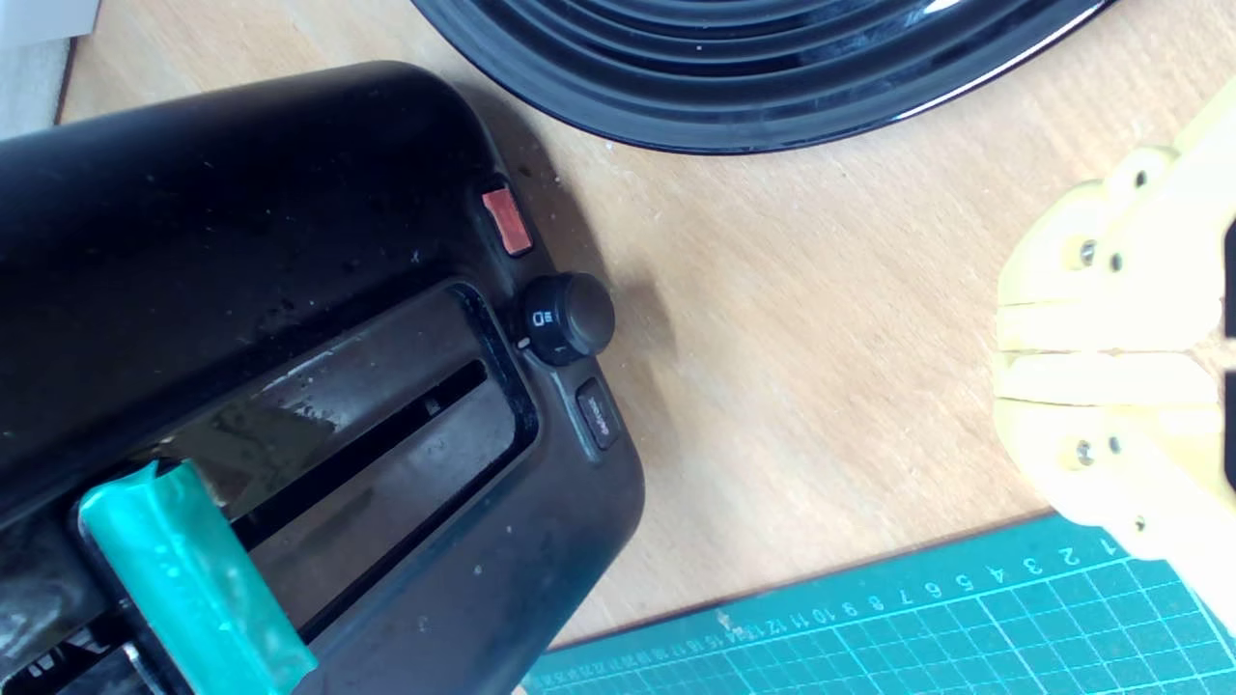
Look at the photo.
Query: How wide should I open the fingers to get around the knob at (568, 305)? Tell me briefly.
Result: The knob at (568, 305) measures 1.4 inches across.
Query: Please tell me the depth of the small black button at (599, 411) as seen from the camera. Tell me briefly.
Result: From the viewpoint of this photo, the small black button at (599, 411) is 12.2 inches away.
